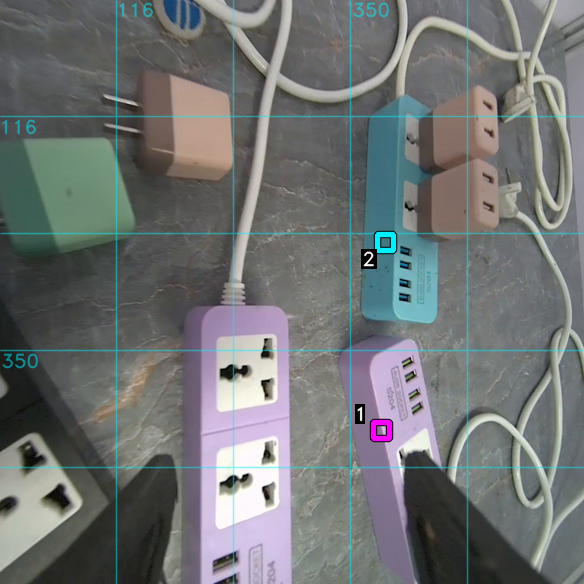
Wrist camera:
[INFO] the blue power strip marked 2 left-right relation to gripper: right
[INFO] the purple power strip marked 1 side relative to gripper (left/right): right
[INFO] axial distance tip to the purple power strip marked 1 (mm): 90
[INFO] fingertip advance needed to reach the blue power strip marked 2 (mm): 163
